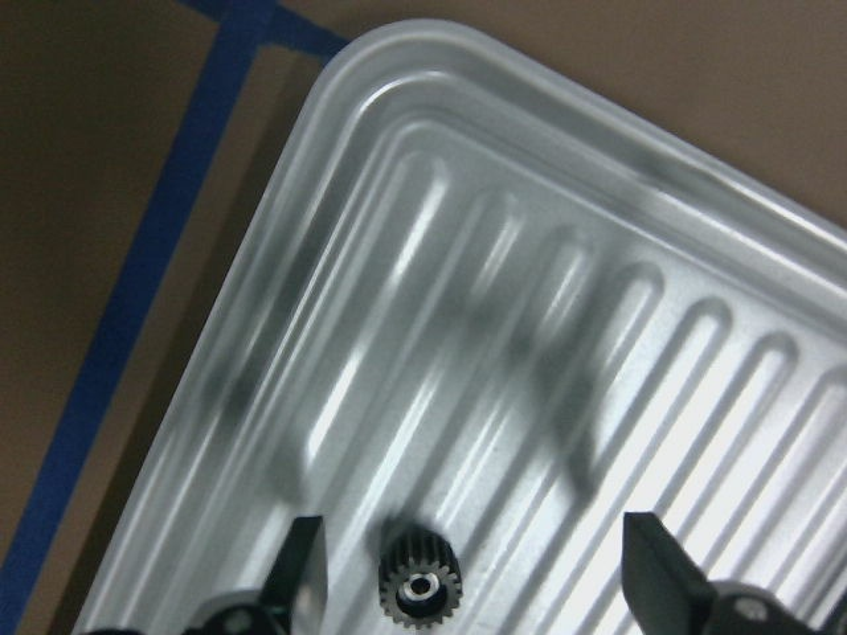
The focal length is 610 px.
In the tool frame, where vertically is the ribbed silver tray @ 399,80 compared with the gripper's line of pointing? Tell me briefly.
Answer:
4.5 inches up relative to the gripper axis.
How far left or right of the fingertips is the ribbed silver tray @ 399,80? Tell me briefly.
Answer:
Around 0.7 inches left.
